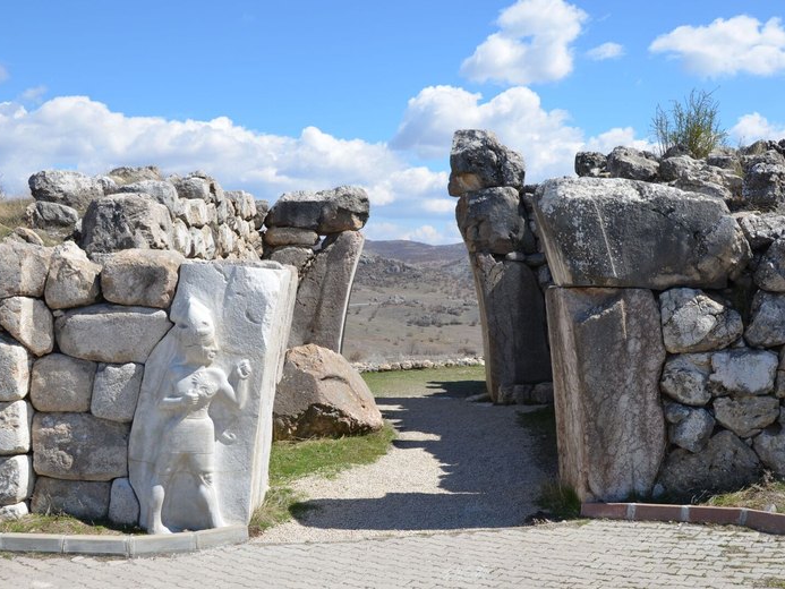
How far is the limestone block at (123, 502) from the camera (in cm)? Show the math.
Endpoints: (127, 477), (122, 525)
Physical size ~ 35.2 cm
Apparent size = sqrt((127 - 122)**2 + (525 - 477)**2) = 48 px
Focal length ~ 860 px
Depth = focal length * physical size / apparent size = 860 * 35.2 / 48 = 630.7 cm
